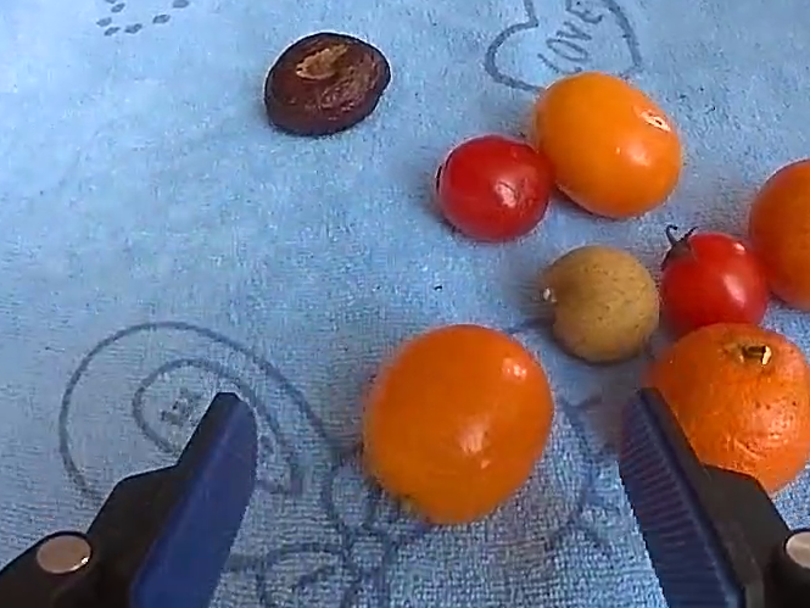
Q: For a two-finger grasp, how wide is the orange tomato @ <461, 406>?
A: 3.5 centimetres
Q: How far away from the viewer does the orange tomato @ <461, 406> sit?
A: 13.6 centimetres
